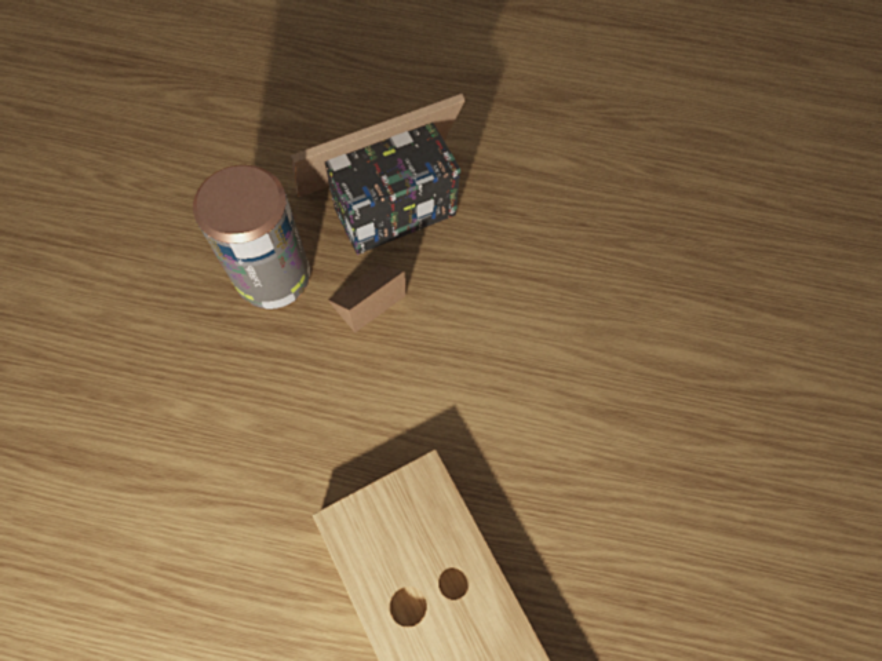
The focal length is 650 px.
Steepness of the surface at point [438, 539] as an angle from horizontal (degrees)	0°
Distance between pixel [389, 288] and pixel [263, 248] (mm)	110 millimeters
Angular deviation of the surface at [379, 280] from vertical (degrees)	41°
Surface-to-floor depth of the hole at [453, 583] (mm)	19 millimeters
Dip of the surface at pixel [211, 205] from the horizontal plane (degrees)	0°
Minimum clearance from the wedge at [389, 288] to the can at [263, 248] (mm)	22 millimeters
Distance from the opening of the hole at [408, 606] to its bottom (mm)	17 millimeters
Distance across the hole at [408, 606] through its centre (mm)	27 millimeters
